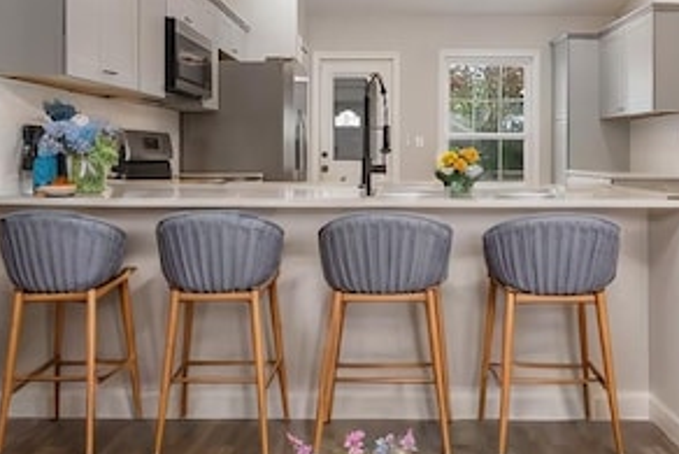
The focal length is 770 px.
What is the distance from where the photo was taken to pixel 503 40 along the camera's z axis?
7.79m

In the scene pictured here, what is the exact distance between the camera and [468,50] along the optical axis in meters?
7.82

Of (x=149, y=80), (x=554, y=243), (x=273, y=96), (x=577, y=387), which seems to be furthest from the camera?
(x=273, y=96)

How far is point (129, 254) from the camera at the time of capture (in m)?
3.24

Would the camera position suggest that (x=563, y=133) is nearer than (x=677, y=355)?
No

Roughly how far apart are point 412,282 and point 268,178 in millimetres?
3270

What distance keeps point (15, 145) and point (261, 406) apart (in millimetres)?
1641

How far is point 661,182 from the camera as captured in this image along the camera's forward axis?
613 cm

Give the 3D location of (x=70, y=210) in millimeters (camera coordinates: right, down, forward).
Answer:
(-1044, -73, 3086)

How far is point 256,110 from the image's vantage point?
589cm

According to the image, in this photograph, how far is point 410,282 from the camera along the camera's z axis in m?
2.73

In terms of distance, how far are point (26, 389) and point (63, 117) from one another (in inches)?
45.5

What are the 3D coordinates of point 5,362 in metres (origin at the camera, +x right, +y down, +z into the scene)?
(-1.33, 0.53, 3.24)

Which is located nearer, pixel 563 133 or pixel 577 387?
pixel 577 387

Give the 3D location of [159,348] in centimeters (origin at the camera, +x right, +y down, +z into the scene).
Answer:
(-73, 49, 327)

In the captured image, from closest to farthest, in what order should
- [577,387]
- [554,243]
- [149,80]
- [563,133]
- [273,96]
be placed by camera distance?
[554,243]
[577,387]
[149,80]
[273,96]
[563,133]

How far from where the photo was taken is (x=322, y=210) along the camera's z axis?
3136 mm

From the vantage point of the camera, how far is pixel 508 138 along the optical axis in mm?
8004

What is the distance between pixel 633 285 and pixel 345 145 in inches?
204

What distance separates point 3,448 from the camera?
9.87 ft

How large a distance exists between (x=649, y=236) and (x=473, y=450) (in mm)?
1113

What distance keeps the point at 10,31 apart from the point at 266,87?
2815 mm
